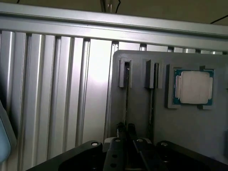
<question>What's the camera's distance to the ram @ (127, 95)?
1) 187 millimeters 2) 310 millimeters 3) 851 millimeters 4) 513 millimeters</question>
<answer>1</answer>
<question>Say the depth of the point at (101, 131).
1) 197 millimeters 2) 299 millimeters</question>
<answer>1</answer>
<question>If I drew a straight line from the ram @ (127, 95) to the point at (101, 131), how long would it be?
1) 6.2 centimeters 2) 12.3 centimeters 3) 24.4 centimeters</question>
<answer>1</answer>
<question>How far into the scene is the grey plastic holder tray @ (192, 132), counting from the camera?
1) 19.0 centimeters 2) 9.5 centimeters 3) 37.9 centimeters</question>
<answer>1</answer>
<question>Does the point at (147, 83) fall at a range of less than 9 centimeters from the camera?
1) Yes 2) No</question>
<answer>2</answer>
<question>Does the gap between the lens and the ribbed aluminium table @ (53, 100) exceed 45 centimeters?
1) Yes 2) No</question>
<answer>2</answer>
